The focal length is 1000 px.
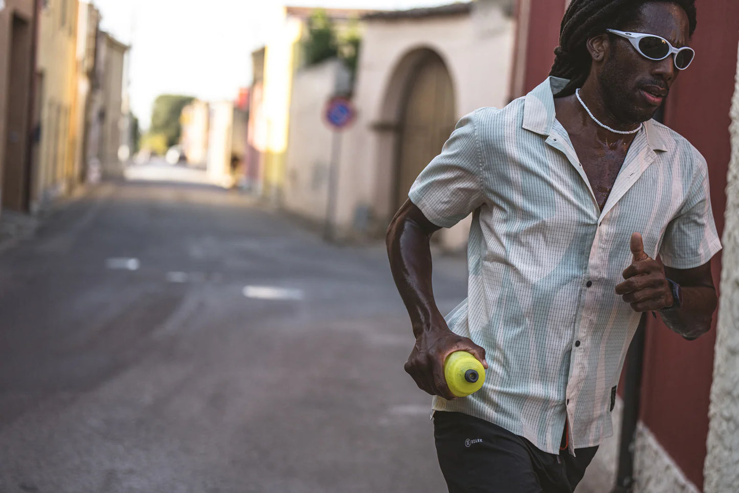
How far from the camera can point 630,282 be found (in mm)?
2268

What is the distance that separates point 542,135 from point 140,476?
3151 millimetres

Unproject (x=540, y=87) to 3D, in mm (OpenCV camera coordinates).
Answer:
(437, -406, 2570)

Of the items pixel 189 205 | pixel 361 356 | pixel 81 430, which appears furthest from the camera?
pixel 189 205

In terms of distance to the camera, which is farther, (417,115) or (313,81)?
(313,81)

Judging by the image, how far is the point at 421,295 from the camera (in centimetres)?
252

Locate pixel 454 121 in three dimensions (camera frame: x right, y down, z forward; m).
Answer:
(1.63, -2.40, 19.30)

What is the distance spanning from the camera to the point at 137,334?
836 cm

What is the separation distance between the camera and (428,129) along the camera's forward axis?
20.8m

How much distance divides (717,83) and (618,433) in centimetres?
206

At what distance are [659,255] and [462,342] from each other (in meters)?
0.73

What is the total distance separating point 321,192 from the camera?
26391 mm

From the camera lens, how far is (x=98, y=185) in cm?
3606

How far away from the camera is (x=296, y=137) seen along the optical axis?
103 ft

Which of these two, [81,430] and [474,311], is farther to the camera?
[81,430]

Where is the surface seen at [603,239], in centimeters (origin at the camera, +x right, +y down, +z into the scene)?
(56, -2, 239)

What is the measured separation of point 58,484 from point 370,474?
152 centimetres

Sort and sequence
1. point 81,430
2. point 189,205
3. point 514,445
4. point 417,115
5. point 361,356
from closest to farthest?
1. point 514,445
2. point 81,430
3. point 361,356
4. point 417,115
5. point 189,205

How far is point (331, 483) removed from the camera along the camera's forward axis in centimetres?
493

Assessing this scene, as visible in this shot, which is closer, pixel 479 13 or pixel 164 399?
pixel 164 399

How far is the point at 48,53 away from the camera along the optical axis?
2191cm

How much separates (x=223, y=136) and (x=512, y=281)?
64.1m

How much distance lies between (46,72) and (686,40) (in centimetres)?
2087
